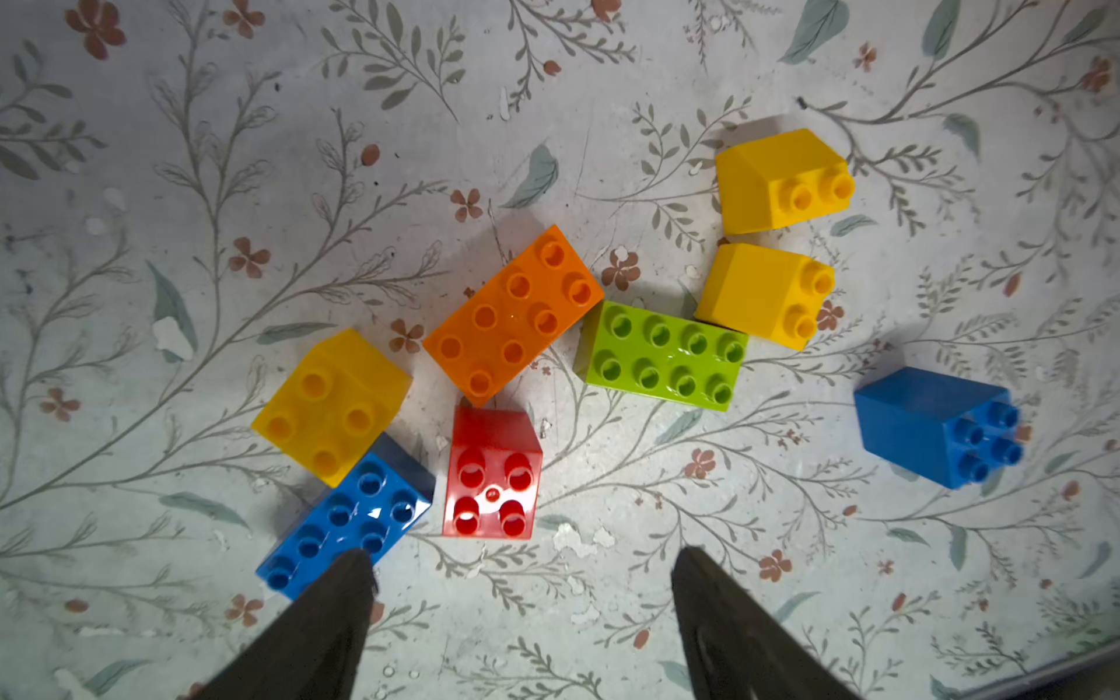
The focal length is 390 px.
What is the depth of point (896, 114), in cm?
16.1
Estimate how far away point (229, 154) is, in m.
0.135
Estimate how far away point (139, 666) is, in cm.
16.2
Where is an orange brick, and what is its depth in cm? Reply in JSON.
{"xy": [546, 290], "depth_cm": 13.7}
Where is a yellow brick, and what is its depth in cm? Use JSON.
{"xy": [787, 183], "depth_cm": 13.6}
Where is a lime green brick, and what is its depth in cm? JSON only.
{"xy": [647, 353], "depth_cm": 14.7}
